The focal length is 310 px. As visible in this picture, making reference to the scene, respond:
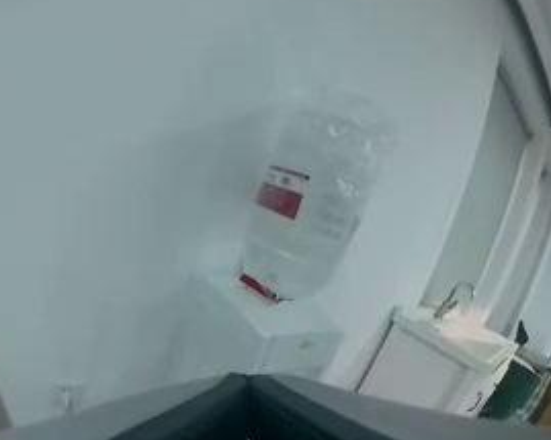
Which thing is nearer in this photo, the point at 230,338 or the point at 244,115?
the point at 230,338

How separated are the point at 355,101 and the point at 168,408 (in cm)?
80.5

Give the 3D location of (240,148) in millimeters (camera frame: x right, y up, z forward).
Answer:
(-89, 187, 787)

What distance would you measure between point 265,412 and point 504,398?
2.995 metres

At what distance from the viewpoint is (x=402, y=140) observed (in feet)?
3.742

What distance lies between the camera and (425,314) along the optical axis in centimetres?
159.3

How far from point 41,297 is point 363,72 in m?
1.130

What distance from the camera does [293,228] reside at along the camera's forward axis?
66.7 cm

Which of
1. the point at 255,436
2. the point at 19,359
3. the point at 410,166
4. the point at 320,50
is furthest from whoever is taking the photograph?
the point at 410,166

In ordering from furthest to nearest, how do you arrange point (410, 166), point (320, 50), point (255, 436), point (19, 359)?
point (410, 166) → point (320, 50) → point (19, 359) → point (255, 436)

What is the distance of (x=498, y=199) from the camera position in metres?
2.384

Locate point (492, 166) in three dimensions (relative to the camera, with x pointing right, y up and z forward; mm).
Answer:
(1659, 406, 2119)

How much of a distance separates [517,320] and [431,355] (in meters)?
3.611

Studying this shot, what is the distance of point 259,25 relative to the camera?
72.3 cm

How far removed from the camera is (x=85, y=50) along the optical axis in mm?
532

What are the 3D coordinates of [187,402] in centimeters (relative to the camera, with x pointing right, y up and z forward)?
(-2.7, -5.8, 8.7)

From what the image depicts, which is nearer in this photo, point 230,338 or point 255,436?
point 255,436

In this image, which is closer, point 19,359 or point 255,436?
point 255,436

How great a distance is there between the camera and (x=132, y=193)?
0.668 metres

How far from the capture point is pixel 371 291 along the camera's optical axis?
1283 millimetres

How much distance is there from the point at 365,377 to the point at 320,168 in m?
1.278

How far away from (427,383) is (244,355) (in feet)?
3.566

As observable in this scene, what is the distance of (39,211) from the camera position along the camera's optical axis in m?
0.564
